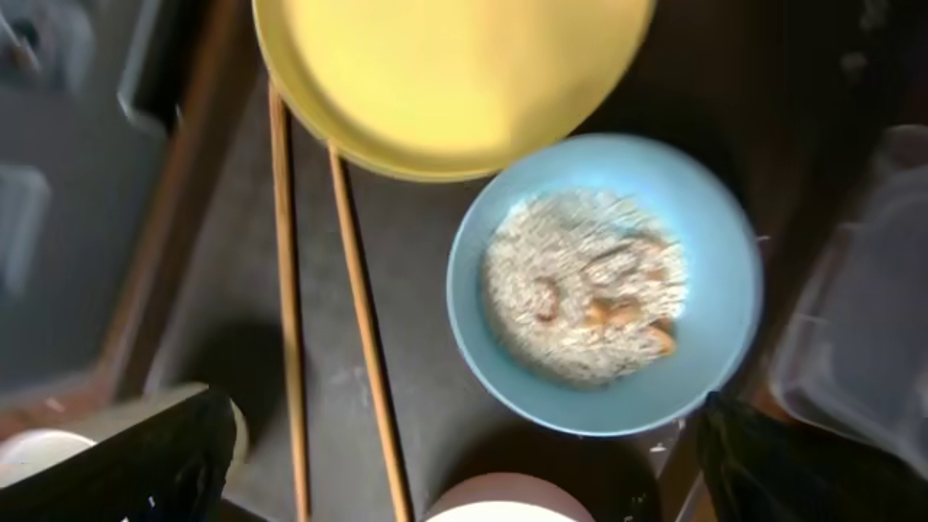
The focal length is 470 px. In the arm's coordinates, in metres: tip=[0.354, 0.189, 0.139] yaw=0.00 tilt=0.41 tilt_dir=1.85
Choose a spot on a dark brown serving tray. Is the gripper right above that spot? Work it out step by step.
Dark brown serving tray: pixel (450, 421)
Spot straight below the gripper: (493, 323)
Gap right in the picture ~ -0.023 m
Gap up in the picture ~ -0.055 m
Picture right, in the arm's axes = (cos(yaw), sin(yaw)) = (cos(0.00), sin(0.00)) = (1.000, 0.000)
Picture up, in the arm's axes = (-sin(yaw), cos(yaw)) = (0.000, 1.000)
Move = gap right * picture right + gap up * picture up = -0.023 * (1.000, 0.000) + (-0.055) * (0.000, 1.000) = (-0.023, -0.055) m
Target = tip + move = (0.354, 0.189) + (-0.023, -0.055) = (0.331, 0.134) m
Length of the move = sqrt((-0.023)**2 + (-0.055)**2) = 0.060 m
Lined up (within 0.02 m)? 0.060 >= 0.02, so no
